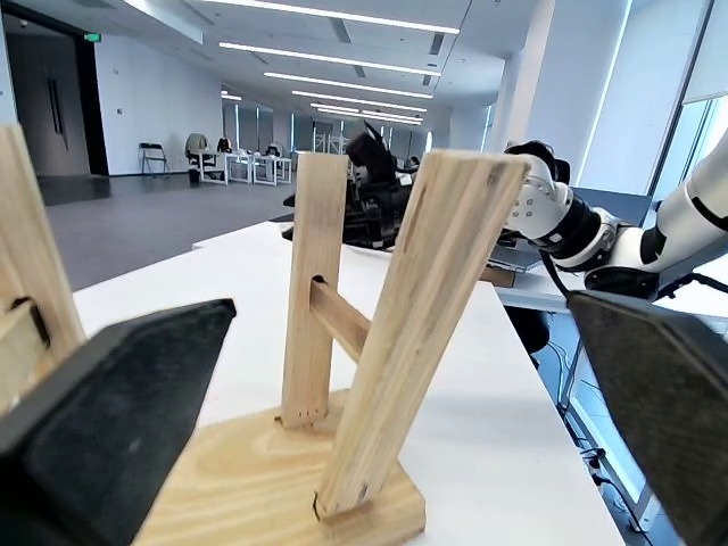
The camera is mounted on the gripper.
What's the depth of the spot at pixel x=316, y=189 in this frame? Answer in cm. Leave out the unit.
21.9
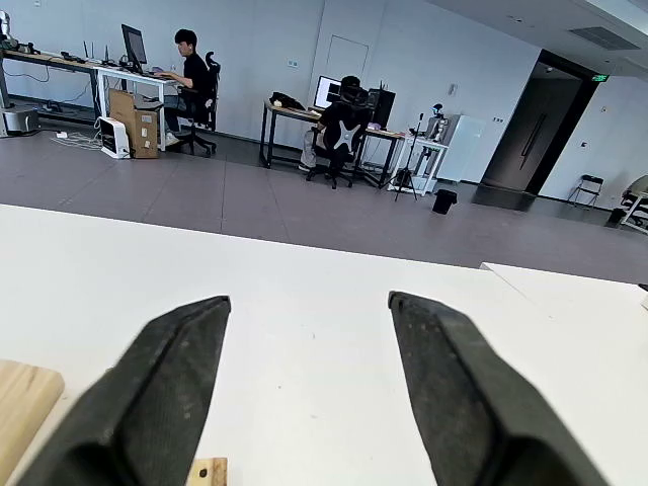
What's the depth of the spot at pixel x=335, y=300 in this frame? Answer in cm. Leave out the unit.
36.4
